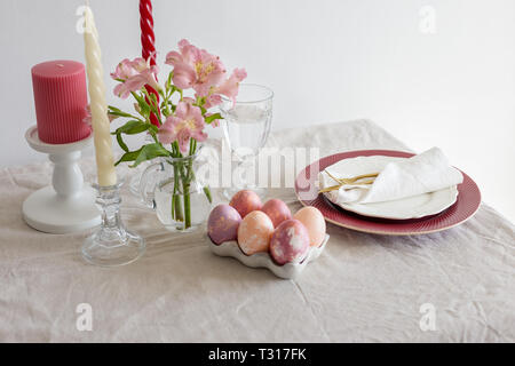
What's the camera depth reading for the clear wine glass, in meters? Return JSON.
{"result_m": 1.46}
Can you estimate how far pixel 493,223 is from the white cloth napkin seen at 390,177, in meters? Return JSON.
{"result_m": 0.17}
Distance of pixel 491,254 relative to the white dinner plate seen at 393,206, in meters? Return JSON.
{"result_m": 0.16}
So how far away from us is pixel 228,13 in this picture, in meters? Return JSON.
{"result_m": 1.86}
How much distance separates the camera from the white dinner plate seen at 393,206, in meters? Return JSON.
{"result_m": 1.46}
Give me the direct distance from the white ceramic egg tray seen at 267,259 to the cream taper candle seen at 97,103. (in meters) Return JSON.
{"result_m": 0.32}
